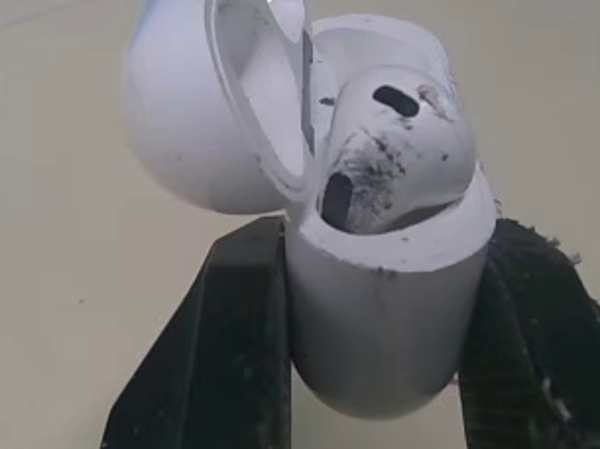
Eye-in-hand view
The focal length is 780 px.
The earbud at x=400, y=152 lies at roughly 0.069 metres from the camera.
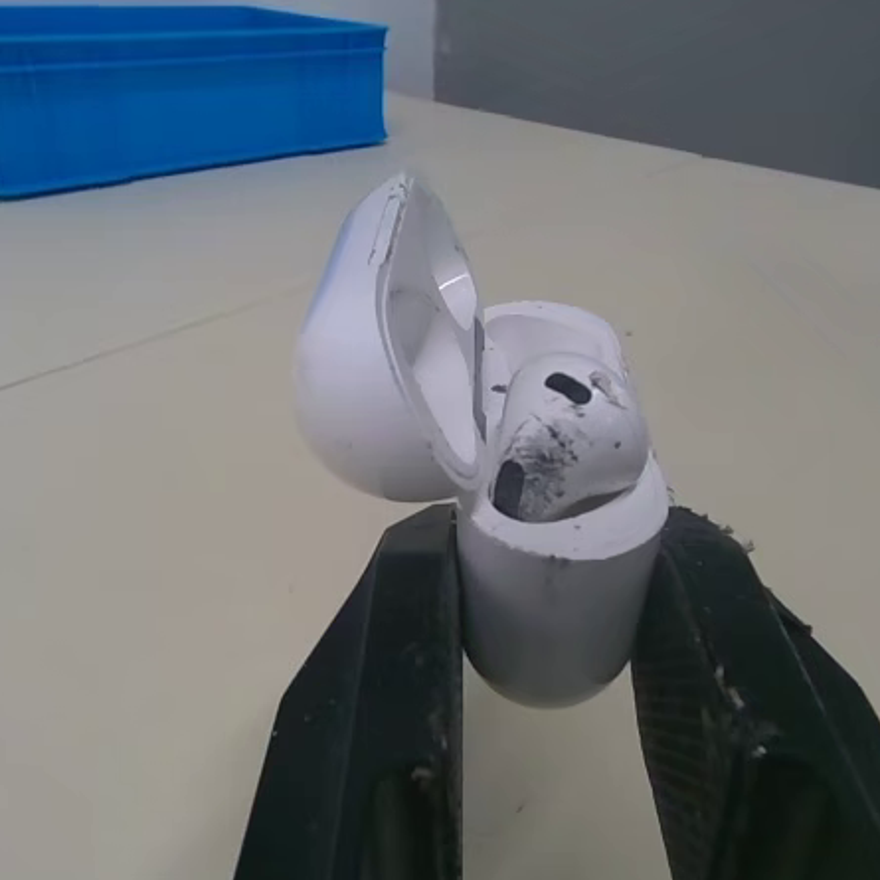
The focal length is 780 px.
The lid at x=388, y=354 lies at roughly 0.065 metres from the camera.
